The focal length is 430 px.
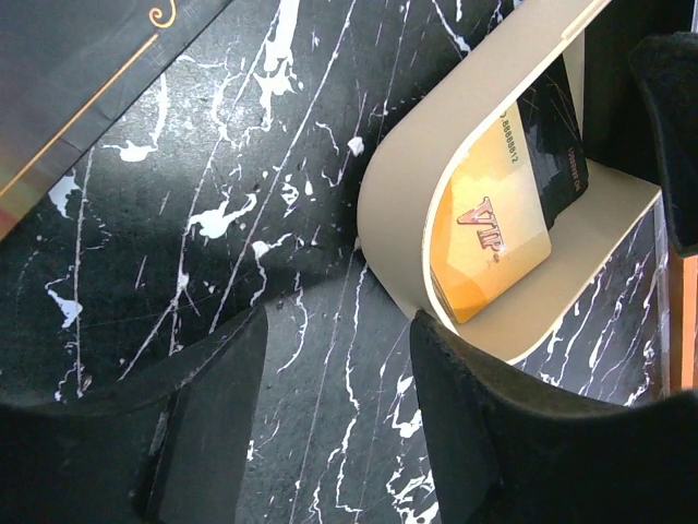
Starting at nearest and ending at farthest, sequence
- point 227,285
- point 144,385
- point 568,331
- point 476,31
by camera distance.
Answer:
point 144,385 < point 227,285 < point 476,31 < point 568,331

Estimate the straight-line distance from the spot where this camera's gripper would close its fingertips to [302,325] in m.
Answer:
0.019

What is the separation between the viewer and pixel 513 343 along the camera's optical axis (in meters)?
0.181

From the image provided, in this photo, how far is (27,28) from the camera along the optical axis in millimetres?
89

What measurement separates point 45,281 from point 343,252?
3.70 inches

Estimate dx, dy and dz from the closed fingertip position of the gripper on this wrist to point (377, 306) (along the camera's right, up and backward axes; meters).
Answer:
(0.017, 0.002, -0.031)

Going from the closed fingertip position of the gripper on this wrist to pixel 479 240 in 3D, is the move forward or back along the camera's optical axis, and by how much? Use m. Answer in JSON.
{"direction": "forward", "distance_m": 0.031}

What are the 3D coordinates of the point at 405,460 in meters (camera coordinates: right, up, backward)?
(0.034, -0.104, -0.228)

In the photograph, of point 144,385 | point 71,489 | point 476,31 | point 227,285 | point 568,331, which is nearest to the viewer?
point 71,489

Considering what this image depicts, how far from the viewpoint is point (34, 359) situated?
4.59 inches

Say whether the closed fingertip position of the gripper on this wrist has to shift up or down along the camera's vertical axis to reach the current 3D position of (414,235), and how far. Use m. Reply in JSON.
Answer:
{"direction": "up", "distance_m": 0.028}

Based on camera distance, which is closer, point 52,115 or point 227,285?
point 52,115

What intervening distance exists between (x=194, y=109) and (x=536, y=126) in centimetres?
15.3

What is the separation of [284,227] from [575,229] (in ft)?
0.491

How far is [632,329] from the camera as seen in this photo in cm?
34.2

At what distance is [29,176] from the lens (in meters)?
0.097

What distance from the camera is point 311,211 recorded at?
149mm

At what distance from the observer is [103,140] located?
0.109m

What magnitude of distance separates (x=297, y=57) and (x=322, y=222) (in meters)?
0.054

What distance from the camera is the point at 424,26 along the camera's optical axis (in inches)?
5.89

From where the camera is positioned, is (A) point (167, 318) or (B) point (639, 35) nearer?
(A) point (167, 318)

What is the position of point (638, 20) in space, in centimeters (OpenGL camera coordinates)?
(11.3, 9.3, -16.1)

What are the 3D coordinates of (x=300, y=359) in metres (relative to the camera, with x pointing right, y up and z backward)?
(-0.016, -0.037, -0.167)

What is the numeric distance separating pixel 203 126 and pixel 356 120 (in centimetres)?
5.2

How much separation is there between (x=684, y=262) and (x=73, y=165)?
0.360 m

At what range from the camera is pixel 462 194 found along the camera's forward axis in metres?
0.167

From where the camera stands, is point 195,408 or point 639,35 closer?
point 195,408
